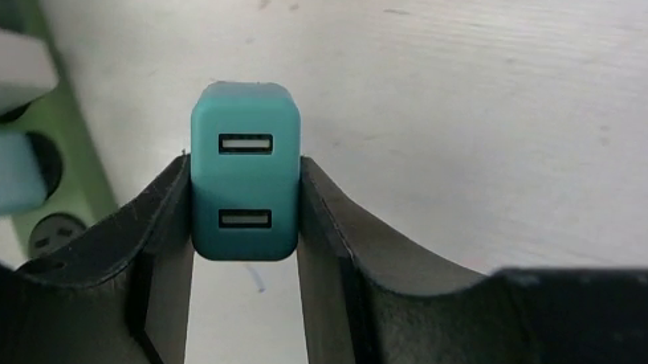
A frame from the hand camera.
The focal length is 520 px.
Moving the light teal plug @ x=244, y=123 over to the green power strip requires a horizontal shift in the frame to the left.
Considering only the image's vertical axis, the way the green power strip lies from the light teal plug is down.
Pushing the light teal plug to the green power strip moves it, in depth from the camera, farther
